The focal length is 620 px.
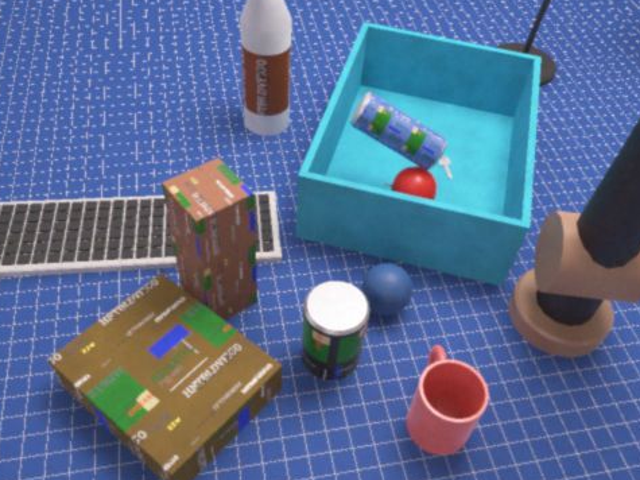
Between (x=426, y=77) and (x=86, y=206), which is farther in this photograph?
(x=426, y=77)

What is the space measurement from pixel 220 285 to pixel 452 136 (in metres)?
0.530

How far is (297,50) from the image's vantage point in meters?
1.223

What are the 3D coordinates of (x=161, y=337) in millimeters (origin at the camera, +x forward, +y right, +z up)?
(712, -183, -112)

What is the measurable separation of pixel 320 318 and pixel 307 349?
0.062m

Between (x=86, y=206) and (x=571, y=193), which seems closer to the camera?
(x=86, y=206)

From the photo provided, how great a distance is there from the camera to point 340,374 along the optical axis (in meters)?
0.737

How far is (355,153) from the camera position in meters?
1.029

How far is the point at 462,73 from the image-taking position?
108.3cm

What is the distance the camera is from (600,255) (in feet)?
2.239

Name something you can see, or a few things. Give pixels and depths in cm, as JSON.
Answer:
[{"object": "can", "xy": [398, 131], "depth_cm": 86.5}, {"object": "box", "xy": [169, 379], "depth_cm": 67.7}, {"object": "bottle", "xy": [266, 50], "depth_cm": 93.1}]

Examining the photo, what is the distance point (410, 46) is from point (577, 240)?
51.8 centimetres

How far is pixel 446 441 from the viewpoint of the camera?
670 millimetres

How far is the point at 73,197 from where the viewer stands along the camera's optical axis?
0.929 m

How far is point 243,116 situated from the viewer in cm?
107.9

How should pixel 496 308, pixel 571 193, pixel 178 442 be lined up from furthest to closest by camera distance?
1. pixel 571 193
2. pixel 496 308
3. pixel 178 442

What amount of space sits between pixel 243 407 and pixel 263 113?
1.702 ft

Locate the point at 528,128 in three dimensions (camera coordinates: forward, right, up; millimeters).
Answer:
(912, 304, 161)
